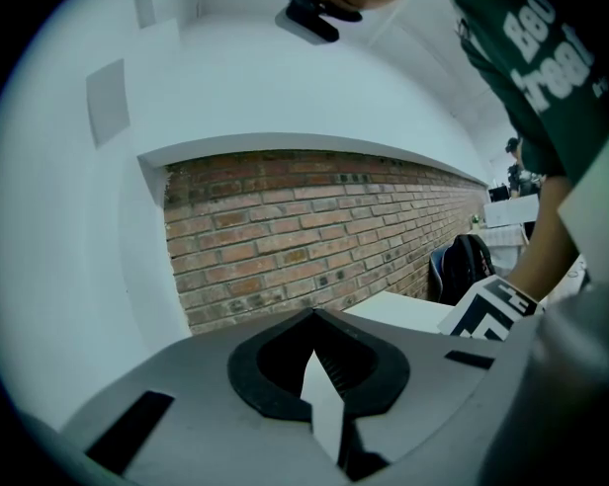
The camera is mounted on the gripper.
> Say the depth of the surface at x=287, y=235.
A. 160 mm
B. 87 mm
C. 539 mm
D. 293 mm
C.
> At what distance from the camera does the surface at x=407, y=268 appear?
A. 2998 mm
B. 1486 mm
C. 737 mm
C.
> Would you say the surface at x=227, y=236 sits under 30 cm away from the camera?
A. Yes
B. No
B.
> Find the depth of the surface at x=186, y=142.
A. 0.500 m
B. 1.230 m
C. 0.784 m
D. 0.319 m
D.
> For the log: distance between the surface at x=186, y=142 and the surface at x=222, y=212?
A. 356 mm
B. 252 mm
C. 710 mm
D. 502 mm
B.
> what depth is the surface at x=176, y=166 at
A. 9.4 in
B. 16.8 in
B.
